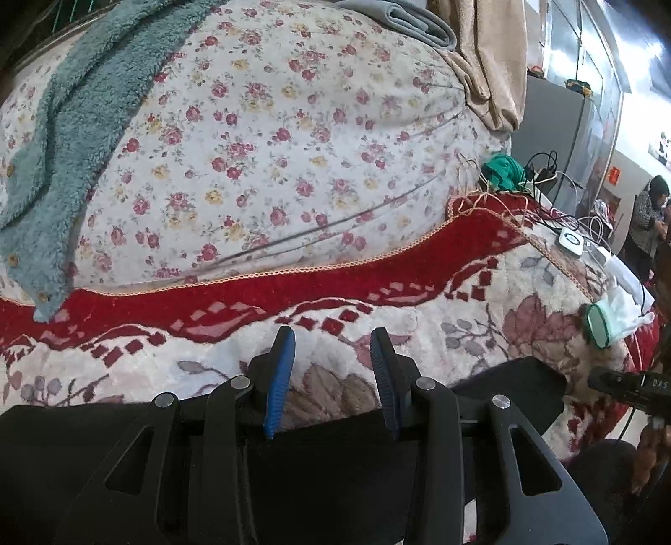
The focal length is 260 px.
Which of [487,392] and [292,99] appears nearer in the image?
[487,392]

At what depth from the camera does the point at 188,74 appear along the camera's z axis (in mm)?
283

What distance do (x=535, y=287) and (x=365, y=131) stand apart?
42.2cm

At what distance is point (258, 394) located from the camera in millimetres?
77

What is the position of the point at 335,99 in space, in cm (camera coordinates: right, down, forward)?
(0.7, -32.3, 39.9)

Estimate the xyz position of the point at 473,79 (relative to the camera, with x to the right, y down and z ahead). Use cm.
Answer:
(36.5, -50.4, 45.2)

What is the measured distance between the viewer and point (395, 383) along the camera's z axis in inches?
3.23

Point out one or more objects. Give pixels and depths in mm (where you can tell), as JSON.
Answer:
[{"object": "teal fleece", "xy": [63, 125]}, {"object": "floral sheet", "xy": [273, 147], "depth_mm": 384}, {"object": "person", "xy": [647, 210]}]

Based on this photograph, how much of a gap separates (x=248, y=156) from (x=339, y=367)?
1.103 ft

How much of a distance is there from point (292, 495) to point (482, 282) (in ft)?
1.36

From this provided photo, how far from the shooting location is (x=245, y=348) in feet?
0.84

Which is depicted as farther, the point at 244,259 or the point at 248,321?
the point at 244,259

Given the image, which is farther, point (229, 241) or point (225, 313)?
point (229, 241)

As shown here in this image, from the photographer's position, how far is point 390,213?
17.92 inches

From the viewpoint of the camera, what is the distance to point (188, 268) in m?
0.35

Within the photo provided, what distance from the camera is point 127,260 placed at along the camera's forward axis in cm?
30.8

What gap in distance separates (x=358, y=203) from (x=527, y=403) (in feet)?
1.27

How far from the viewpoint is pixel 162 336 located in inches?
10.10
